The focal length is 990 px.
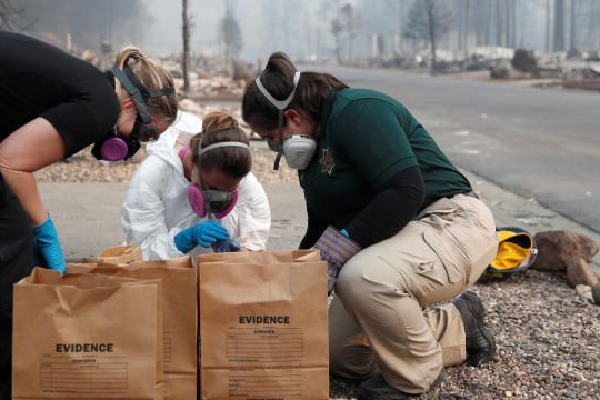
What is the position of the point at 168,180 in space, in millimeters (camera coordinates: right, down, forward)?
(-612, -91, 4669)

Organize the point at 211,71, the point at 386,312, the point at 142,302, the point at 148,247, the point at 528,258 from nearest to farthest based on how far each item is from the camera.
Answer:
1. the point at 142,302
2. the point at 386,312
3. the point at 148,247
4. the point at 528,258
5. the point at 211,71

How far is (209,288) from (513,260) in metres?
3.08

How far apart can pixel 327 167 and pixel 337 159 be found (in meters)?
0.06

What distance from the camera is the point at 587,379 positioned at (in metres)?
4.10

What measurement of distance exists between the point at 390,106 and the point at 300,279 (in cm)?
92

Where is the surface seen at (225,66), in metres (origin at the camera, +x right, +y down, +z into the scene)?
(-4.35, -7.81, 58.01)

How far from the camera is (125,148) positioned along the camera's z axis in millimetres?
3675

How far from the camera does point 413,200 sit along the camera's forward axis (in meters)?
3.80

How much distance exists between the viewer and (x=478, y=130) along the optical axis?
17.2 meters

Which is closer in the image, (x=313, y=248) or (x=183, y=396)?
(x=183, y=396)

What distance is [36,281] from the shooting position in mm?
3251

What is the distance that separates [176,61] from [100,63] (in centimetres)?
1688

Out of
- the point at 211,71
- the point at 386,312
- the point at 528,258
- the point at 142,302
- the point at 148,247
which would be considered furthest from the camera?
the point at 211,71

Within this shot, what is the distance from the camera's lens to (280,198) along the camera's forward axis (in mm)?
9534

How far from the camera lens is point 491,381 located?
4072 millimetres

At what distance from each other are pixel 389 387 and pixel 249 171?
3.89 feet

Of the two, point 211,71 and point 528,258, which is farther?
point 211,71

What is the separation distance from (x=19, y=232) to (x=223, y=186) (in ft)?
3.62

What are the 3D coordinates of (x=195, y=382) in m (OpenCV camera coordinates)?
(-0.35, 0.62, 3.40)

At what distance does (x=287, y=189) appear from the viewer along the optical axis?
10.1 m

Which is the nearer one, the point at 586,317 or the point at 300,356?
the point at 300,356

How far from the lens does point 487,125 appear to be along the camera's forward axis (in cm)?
1828
